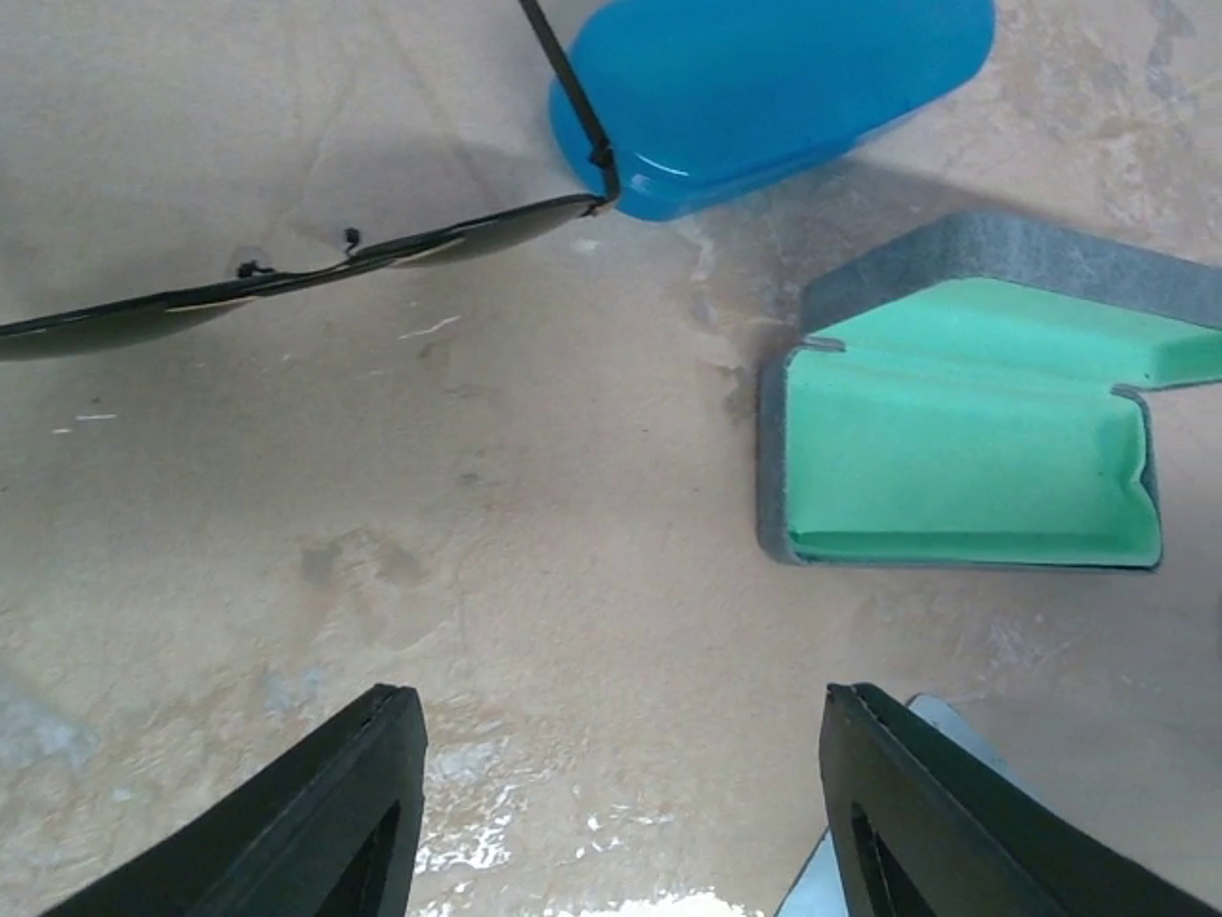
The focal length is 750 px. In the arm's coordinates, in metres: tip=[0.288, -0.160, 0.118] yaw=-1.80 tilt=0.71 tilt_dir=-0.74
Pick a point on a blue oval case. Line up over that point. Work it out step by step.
Blue oval case: pixel (774, 86)
Spot straight below the gripper: (467, 652)
Gap right in the picture: about 0.074 m
Gap up in the picture: about 0.153 m
Picture right, in the arm's axes = (cos(yaw), sin(yaw)) = (cos(-1.80), sin(-1.80)) = (-0.227, -0.974)
Picture up, in the arm's axes = (-sin(yaw), cos(yaw)) = (0.974, -0.227)
Move = gap right * picture right + gap up * picture up = 0.074 * (-0.227, -0.974) + 0.153 * (0.974, -0.227) = (0.132, -0.107) m
Goal = tip + move = (0.288, -0.160) + (0.132, -0.107) = (0.420, -0.267) m
Distance to move = sqrt(0.132^2 + (-0.107)^2) = 0.170 m
Lined up before moving (within 0.02 m)? 0.170 >= 0.02, so no
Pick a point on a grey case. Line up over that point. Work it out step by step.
Grey case: pixel (965, 449)
Spot straight below the gripper: (467, 652)
Gap right in the picture: about 0.172 m
Gap up in the picture: about 0.061 m
Picture right, in the arm's axes = (cos(yaw), sin(yaw)) = (cos(-1.80), sin(-1.80)) = (-0.227, -0.974)
Picture up, in the arm's axes = (-sin(yaw), cos(yaw)) = (0.974, -0.227)
Move = gap right * picture right + gap up * picture up = 0.172 * (-0.227, -0.974) + 0.061 * (0.974, -0.227) = (0.020, -0.181) m
Goal = tip + move = (0.288, -0.160) + (0.020, -0.181) = (0.308, -0.341) m
Distance to move = sqrt(0.020^2 + (-0.181)^2) = 0.182 m
Lined up before moving (within 0.02 m)? 0.182 >= 0.02, so no
